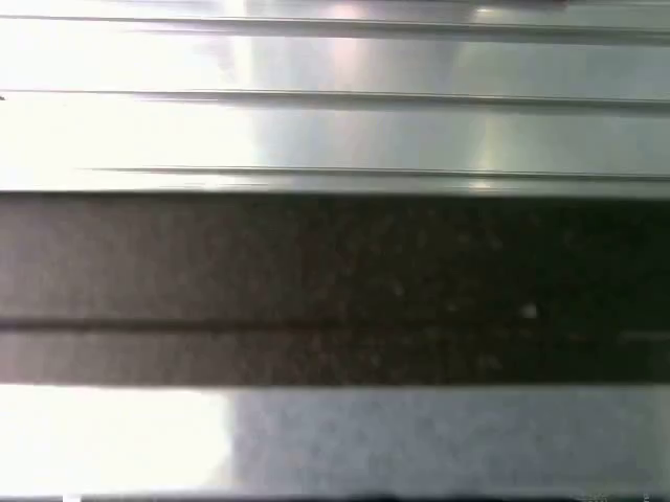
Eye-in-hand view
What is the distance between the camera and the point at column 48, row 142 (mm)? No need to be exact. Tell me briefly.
Approximately 213 millimetres.
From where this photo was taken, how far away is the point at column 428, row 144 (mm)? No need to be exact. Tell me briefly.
216 millimetres.
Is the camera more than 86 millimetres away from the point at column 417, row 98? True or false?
true
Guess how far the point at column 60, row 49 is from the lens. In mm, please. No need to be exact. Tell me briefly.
212 millimetres, roughly.
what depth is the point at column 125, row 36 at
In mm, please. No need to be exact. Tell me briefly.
Roughly 213 millimetres from the viewpoint.
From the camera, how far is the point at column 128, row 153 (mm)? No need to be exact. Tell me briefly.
Roughly 214 millimetres from the viewpoint.
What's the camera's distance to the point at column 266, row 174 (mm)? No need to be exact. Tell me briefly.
I'd estimate 215 millimetres.
